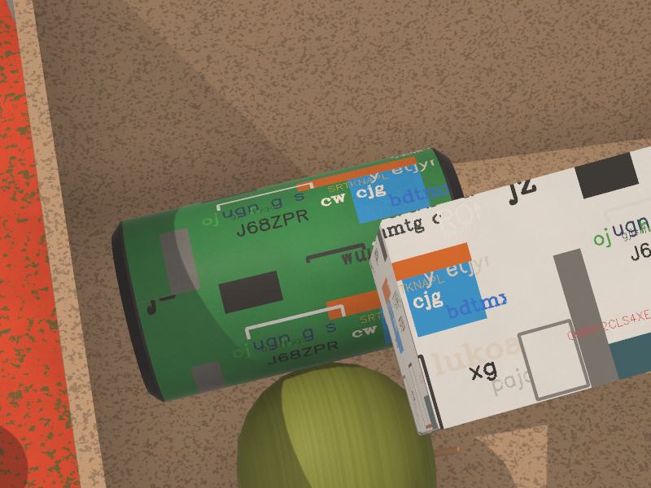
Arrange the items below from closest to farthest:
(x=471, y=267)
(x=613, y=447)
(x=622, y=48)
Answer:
(x=471, y=267), (x=613, y=447), (x=622, y=48)

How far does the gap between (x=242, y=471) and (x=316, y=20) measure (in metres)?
0.196

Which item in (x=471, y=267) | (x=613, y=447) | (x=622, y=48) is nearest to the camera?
(x=471, y=267)

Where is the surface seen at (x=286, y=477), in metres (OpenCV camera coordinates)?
(-0.013, 0.079, 0.609)

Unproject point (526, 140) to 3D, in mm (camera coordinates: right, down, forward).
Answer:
(90, -46, 801)

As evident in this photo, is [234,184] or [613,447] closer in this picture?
[613,447]

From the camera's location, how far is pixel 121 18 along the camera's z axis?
703 mm

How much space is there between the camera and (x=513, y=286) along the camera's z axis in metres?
0.510

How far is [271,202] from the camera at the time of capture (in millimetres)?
622

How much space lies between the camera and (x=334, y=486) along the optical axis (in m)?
0.605

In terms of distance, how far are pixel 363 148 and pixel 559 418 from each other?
0.154 m

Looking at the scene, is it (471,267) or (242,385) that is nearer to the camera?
(471,267)

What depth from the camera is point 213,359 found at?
615mm

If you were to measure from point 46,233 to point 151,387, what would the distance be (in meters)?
0.100

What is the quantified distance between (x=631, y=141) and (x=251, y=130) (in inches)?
6.99

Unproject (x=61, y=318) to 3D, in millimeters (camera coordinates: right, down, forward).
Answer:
(-76, 21, 519)

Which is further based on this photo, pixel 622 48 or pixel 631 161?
pixel 622 48

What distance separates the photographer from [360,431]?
0.609 meters

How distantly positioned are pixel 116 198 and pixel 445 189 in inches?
8.11

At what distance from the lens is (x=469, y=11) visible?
2.422 ft

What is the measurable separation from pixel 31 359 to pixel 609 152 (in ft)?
0.900

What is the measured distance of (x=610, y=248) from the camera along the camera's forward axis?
0.511 meters

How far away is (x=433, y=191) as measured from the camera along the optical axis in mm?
616
